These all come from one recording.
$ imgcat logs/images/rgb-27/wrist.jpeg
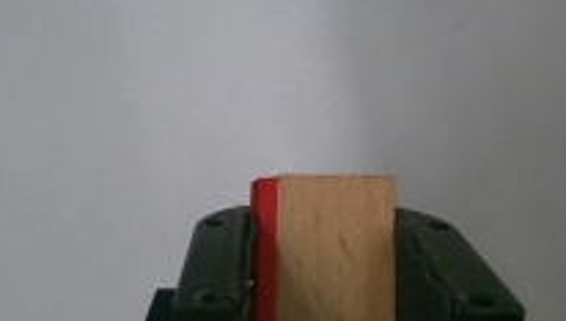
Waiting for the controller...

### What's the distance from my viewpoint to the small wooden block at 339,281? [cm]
8.1

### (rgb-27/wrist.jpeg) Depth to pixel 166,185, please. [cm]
16.5

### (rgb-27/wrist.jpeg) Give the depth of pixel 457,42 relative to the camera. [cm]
17.5

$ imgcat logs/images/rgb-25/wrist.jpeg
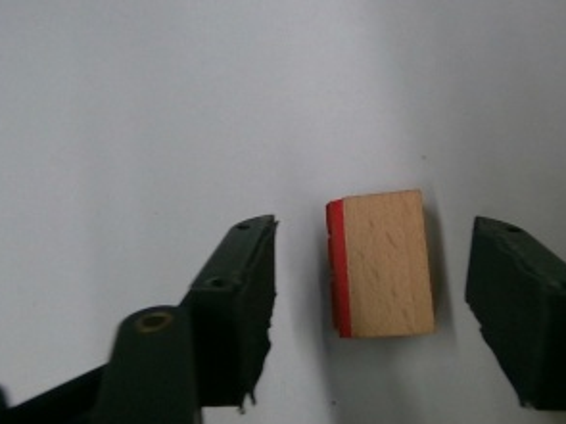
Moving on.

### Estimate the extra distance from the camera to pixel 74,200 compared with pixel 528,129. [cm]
3.1

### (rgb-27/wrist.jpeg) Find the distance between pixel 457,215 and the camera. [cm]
16.0

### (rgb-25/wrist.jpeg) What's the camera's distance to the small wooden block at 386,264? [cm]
10.1

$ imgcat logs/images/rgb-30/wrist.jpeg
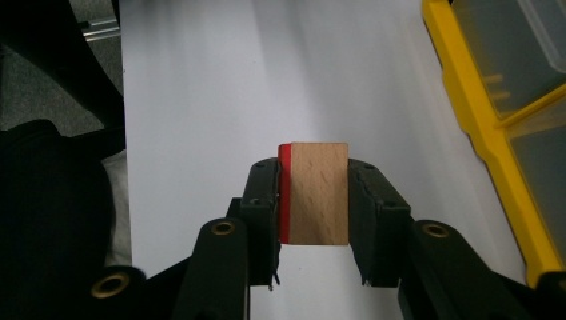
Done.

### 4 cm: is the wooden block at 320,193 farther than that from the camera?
yes

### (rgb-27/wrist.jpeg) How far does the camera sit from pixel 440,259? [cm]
7.6

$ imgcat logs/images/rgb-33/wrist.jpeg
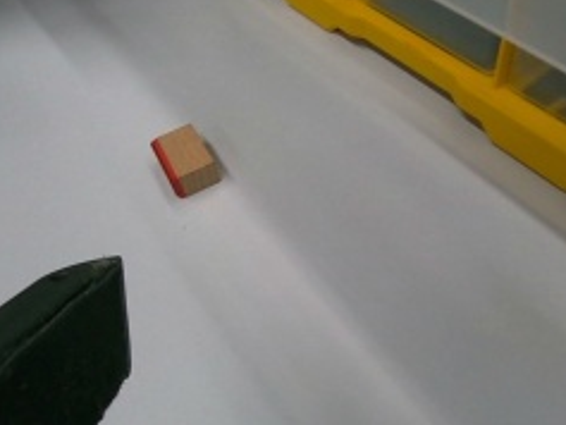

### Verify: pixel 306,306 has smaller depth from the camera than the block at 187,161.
yes

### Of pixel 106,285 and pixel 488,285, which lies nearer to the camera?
pixel 106,285

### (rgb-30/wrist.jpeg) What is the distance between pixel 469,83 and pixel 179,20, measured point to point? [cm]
27.1

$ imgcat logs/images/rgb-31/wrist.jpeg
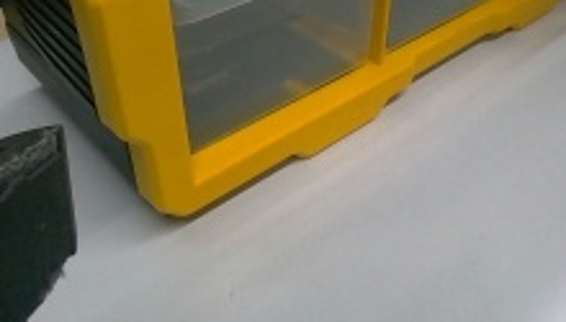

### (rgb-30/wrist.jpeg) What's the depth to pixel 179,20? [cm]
29.0

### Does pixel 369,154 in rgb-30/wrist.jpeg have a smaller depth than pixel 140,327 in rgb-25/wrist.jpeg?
no

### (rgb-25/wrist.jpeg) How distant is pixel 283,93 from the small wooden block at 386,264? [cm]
6.5

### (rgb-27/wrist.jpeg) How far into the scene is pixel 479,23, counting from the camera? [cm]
17.7

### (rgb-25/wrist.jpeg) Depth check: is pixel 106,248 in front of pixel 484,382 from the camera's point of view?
no

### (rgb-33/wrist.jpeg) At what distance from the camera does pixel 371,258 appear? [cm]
24.0

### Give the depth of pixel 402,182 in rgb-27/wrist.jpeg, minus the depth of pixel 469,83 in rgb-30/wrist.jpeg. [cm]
-6.6

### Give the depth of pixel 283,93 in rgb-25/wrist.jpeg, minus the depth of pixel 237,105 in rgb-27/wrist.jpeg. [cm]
-3.8

